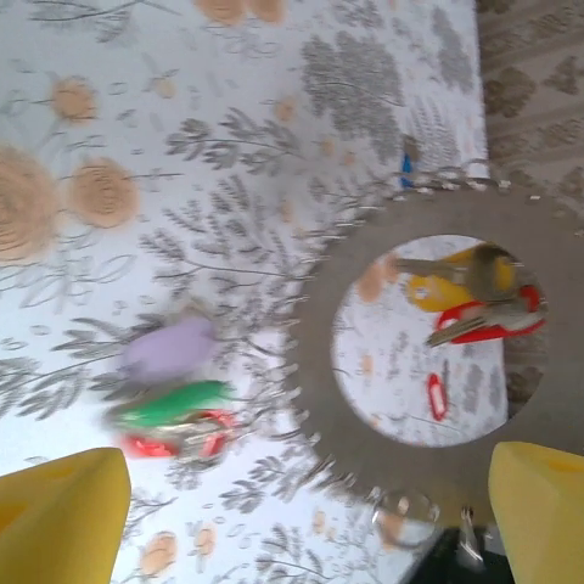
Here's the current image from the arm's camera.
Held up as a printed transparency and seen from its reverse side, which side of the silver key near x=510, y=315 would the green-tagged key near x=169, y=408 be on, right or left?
Right.

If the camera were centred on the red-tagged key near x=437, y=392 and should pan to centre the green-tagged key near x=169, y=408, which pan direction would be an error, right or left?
Right.

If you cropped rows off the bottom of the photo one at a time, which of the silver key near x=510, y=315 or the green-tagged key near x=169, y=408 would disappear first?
The green-tagged key.

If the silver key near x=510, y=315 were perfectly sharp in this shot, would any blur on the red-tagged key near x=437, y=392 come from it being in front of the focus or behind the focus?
Behind the focus.

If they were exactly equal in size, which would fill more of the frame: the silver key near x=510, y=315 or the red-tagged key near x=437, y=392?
The silver key.

